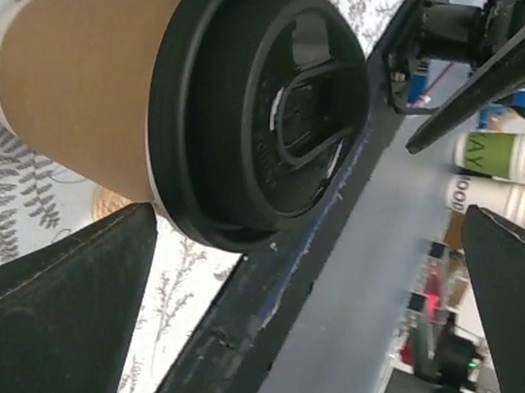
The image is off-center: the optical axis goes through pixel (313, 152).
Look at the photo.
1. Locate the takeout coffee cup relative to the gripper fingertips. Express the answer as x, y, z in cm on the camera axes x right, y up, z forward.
-3.1, 3.3, -2.5
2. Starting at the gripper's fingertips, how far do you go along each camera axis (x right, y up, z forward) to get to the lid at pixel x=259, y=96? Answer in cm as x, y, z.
-1.2, 3.2, -1.5
